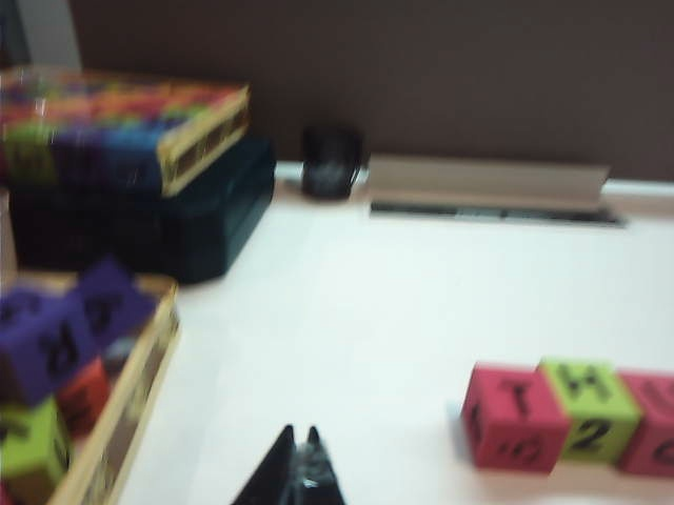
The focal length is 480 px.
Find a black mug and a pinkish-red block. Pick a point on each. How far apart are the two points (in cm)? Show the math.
Black mug: at (333, 147), depth: about 66.5 cm
Pinkish-red block: at (516, 423), depth: about 29.6 cm
Gap in the image plane: about 28.1 cm
Depth gap = 66.5 - 29.6 = 36.9 cm
Total distance = sqrt(gap in the image plane^2 + depth gap^2) = sqrt(28.1^2 + 36.9^2) = 46.4 cm
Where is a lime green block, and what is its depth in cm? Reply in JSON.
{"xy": [600, 405], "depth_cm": 31.1}
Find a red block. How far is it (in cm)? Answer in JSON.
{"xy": [82, 399], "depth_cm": 30.7}
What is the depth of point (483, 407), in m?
0.310
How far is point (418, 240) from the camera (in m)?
0.610
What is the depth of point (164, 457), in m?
0.314
